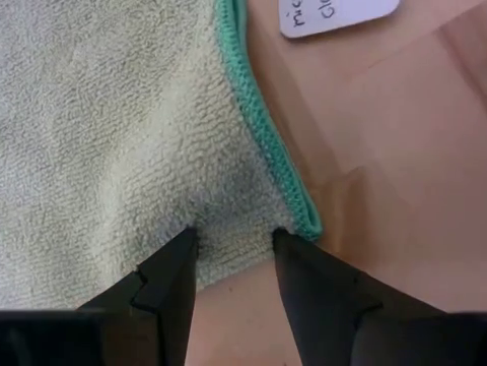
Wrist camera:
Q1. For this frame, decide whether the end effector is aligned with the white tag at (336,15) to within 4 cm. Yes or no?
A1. No

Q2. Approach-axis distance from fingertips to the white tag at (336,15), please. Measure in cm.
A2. Estimated 3 cm.

